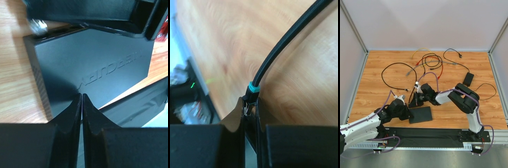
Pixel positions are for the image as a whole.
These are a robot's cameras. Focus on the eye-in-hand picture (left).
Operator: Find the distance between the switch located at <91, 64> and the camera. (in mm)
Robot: 144 millimetres
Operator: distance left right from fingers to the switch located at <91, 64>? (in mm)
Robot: 10 millimetres to the right
